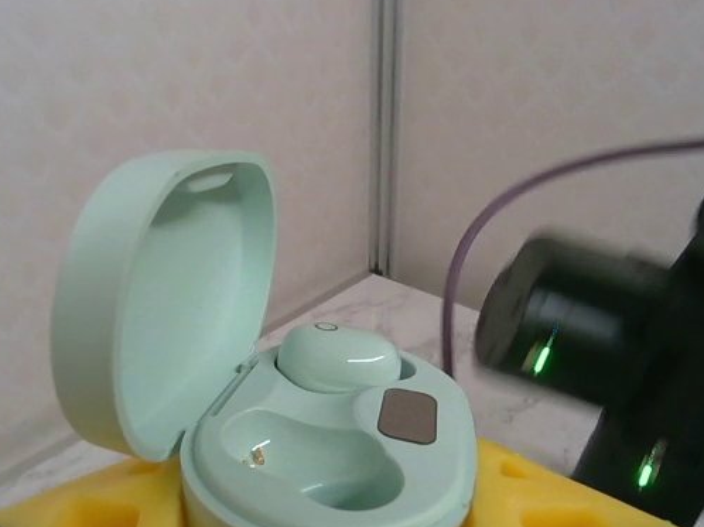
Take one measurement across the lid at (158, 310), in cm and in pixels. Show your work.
Physical span ≈ 3.7 cm
Edge pixels: (133, 454), (186, 152)
Span in the image = √((186 − 133)² + (454 − 152)²) = 307 px
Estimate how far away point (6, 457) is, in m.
0.585
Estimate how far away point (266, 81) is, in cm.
68.6
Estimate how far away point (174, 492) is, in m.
0.069
